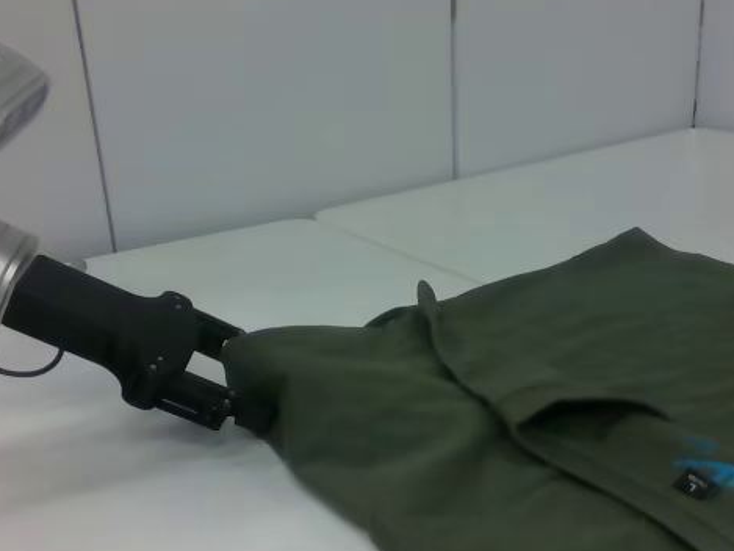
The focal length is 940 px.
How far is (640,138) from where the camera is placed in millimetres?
1198

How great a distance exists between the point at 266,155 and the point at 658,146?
1.662 feet

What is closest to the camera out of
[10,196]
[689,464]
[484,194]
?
[689,464]

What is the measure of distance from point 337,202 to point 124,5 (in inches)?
11.42

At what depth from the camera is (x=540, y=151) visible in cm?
111.4

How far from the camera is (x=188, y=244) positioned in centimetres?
89.1

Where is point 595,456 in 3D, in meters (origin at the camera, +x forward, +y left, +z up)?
(0.473, -0.113, -0.090)

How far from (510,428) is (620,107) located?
758 millimetres

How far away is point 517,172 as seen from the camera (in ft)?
3.548

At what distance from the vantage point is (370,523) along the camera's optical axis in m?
0.428

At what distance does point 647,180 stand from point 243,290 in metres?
0.480

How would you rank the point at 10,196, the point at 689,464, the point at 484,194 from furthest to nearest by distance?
the point at 484,194 → the point at 10,196 → the point at 689,464

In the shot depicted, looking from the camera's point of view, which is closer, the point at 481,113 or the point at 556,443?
the point at 556,443

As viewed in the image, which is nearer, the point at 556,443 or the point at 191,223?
the point at 556,443

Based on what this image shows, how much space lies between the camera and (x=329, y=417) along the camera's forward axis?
0.521 meters

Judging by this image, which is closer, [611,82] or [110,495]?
[110,495]

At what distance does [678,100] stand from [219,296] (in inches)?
28.39

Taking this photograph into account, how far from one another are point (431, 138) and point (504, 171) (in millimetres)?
114

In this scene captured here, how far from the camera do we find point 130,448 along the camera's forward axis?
0.520m

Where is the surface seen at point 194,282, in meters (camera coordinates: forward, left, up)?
(0.782, 0.142, -0.006)

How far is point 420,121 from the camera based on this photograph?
1.013 meters

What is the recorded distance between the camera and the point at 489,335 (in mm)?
622

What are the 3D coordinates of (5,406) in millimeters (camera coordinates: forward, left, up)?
(581, 221, -80)
